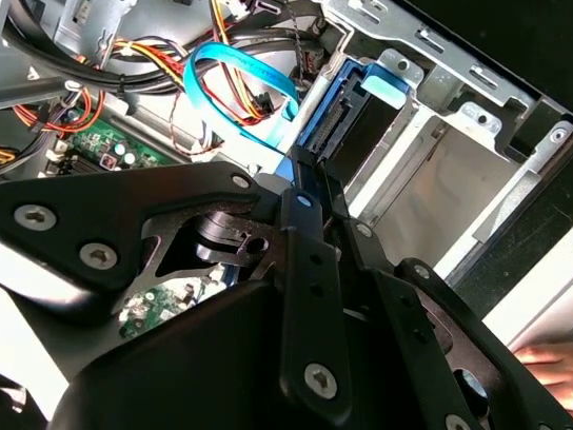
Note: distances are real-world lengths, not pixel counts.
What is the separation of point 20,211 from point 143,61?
0.829 ft

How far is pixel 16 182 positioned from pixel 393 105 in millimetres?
121

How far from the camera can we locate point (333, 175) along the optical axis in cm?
17.2

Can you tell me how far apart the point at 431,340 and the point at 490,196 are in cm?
10.0

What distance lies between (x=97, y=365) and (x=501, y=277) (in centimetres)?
14.8

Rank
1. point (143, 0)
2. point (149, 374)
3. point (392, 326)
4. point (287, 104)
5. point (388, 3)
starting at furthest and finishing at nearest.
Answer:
point (143, 0), point (287, 104), point (388, 3), point (392, 326), point (149, 374)

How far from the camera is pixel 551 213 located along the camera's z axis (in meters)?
0.148

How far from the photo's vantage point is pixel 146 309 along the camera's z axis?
1.219 feet

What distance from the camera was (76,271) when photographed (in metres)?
0.067

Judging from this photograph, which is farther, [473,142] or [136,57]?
[136,57]

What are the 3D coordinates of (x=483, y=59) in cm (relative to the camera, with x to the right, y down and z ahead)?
(6.5, -5.1, 13.6)

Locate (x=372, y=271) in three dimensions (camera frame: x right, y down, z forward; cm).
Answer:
(2.1, 1.4, 10.3)

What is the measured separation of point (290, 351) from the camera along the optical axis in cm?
6.8

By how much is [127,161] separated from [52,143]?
2.64 inches

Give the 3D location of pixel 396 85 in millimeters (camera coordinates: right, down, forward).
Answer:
(39, -46, 147)

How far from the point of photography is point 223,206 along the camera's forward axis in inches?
4.27

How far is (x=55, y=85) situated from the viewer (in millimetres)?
271

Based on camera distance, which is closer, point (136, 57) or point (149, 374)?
point (149, 374)

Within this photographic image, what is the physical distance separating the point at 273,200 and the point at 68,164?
0.251 m

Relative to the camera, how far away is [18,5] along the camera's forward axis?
0.184 meters

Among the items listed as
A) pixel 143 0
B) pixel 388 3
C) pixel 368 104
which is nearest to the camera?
pixel 388 3

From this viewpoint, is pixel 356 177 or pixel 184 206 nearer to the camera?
pixel 184 206

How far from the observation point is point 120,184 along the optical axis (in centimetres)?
9.0
